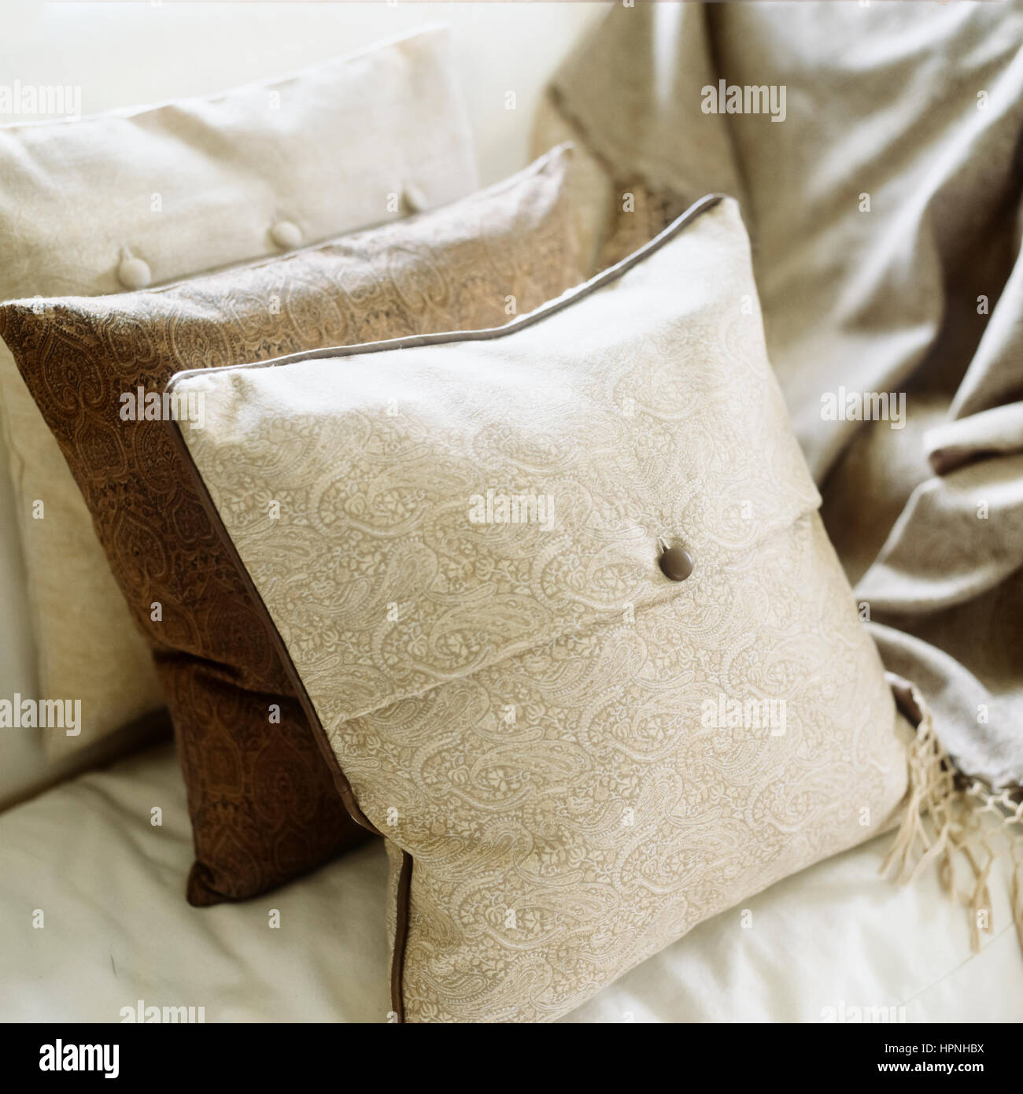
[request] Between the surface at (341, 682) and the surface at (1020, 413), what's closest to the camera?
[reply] surface at (341, 682)
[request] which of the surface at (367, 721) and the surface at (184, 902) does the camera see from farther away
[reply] surface at (184, 902)
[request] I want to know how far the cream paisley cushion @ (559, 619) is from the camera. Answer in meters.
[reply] 0.951
